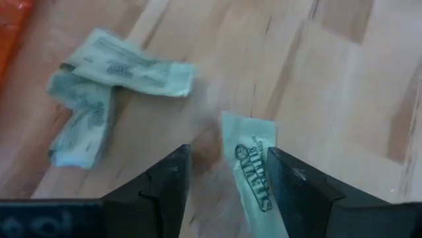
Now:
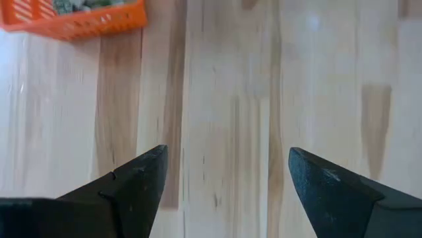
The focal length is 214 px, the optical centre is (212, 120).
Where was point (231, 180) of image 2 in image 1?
out of view
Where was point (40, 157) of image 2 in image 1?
out of view
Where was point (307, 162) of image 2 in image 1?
on the gripper
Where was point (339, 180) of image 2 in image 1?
on the gripper
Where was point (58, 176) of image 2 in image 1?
out of view
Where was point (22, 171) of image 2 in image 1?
out of view
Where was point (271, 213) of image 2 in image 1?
out of view
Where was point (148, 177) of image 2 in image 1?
on the gripper
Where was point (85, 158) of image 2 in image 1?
out of view
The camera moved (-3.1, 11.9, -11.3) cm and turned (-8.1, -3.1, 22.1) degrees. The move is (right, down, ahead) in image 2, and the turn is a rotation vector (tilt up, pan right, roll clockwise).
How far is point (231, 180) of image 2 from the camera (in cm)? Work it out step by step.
In image 1: out of view, so can't triangulate
Depth ≈ 21.2 cm
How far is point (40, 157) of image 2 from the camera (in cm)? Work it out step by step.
In image 1: out of view, so can't triangulate
Depth ≈ 21.2 cm
